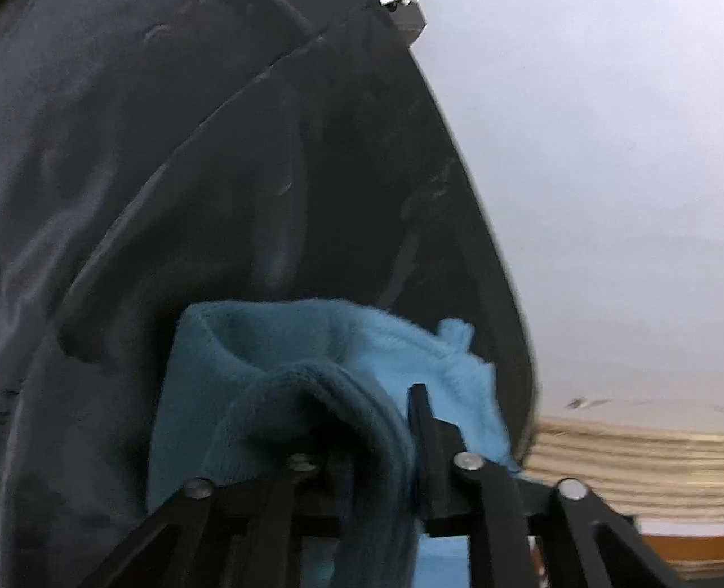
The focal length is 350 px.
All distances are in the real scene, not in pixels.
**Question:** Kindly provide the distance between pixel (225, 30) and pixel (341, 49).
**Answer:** 7.5 centimeters

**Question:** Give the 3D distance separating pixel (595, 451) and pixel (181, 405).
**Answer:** 134.1 centimeters

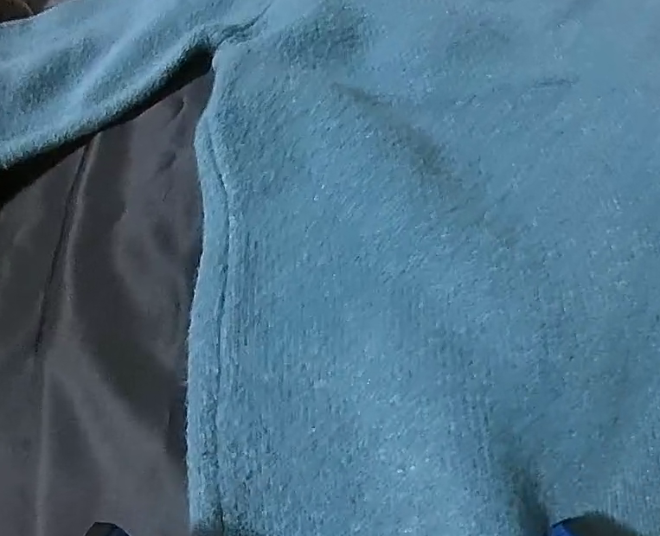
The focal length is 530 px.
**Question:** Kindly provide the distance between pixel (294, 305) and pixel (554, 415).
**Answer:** 7.3 centimeters

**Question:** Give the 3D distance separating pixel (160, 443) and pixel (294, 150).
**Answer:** 9.9 centimeters

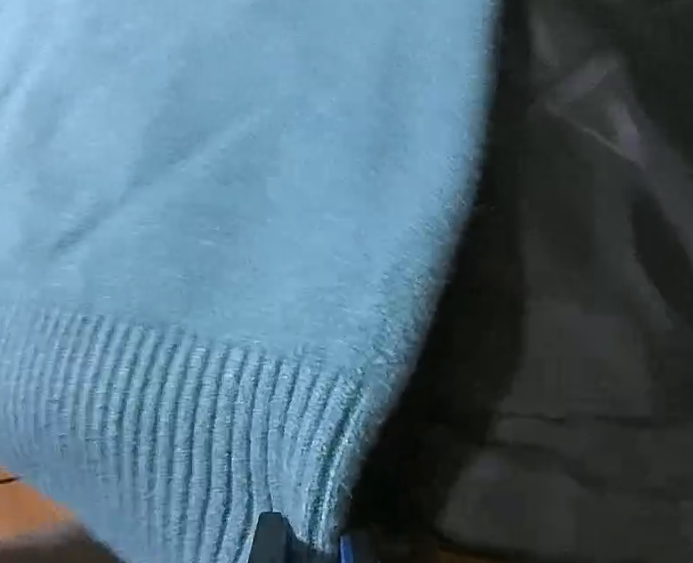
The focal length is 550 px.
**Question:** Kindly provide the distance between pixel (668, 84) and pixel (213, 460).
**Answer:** 15.2 centimeters

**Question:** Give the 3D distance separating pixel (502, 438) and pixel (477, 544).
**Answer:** 2.4 centimeters

